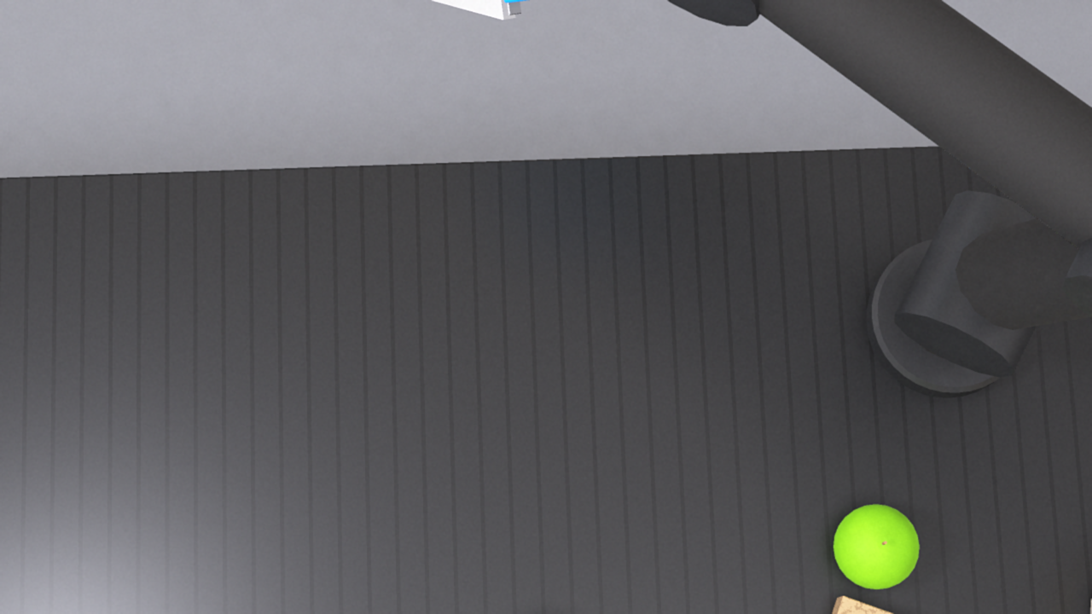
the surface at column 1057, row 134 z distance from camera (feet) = 4.0
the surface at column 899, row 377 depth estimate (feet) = 5.3
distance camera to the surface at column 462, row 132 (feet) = 8.4
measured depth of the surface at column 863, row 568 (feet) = 5.1
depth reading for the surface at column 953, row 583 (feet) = 5.2
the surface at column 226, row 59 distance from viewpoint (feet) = 8.5
